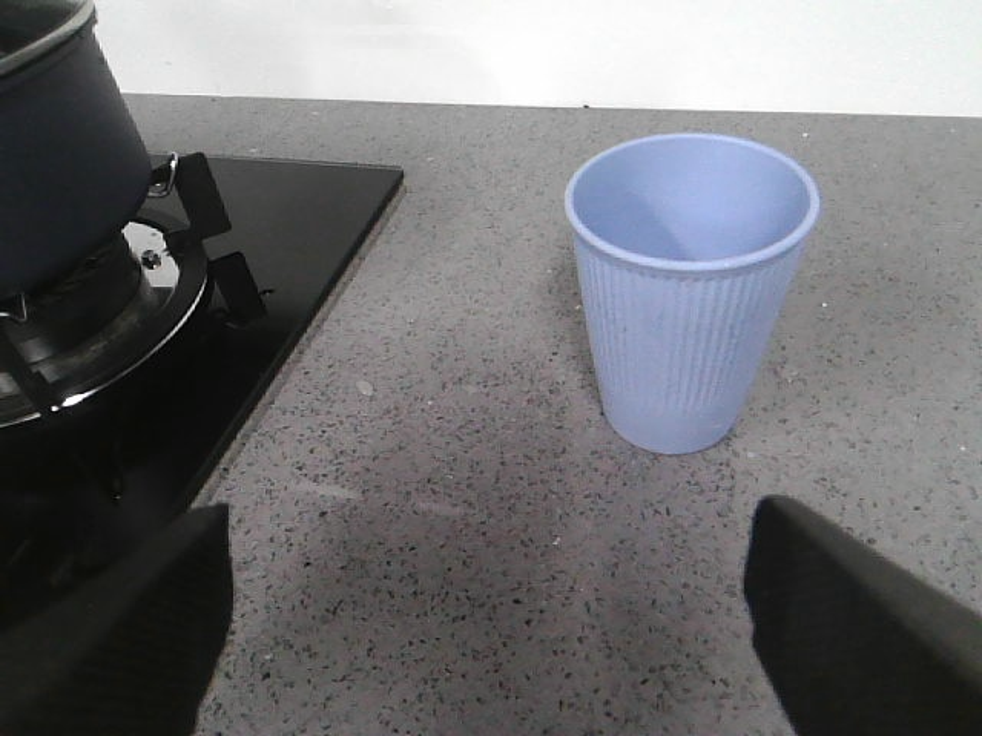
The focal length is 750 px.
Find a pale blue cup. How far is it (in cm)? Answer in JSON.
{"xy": [691, 293], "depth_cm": 23.1}
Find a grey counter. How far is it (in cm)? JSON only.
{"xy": [462, 508], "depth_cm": 29.9}
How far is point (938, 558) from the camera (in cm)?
26.5
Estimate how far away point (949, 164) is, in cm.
44.0
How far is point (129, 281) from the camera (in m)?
0.381
